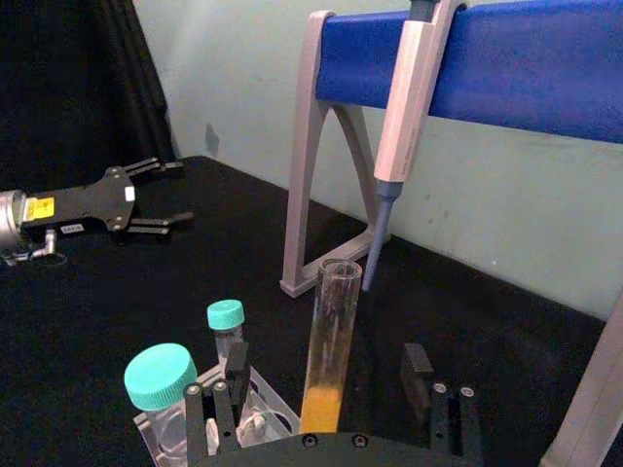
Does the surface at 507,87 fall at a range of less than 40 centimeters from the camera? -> yes
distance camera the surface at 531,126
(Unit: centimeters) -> 21.8 centimeters
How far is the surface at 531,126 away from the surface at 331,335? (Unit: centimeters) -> 17.4 centimeters
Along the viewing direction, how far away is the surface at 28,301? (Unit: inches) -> 18.1 inches
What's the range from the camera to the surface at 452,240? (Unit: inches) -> 17.8 inches
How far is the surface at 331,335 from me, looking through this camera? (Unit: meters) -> 0.139 meters
